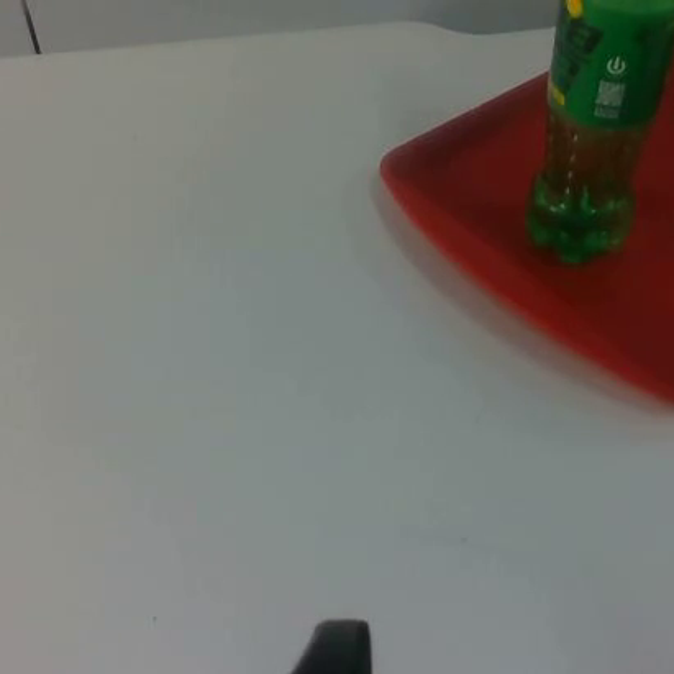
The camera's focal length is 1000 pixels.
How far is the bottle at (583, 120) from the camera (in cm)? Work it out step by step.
Physical size ~ 5.1 cm
Edges: (548, 111), (645, 136)
Apparent size = sqrt((645 - 548)**2 + (136 - 111)**2) = 100 px
Distance = focal length * physical size / apparent size = 1000 * 5.1 / 100 = 51.0 cm
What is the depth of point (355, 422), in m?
0.503
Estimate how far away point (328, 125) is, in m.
0.663
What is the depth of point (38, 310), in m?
0.547
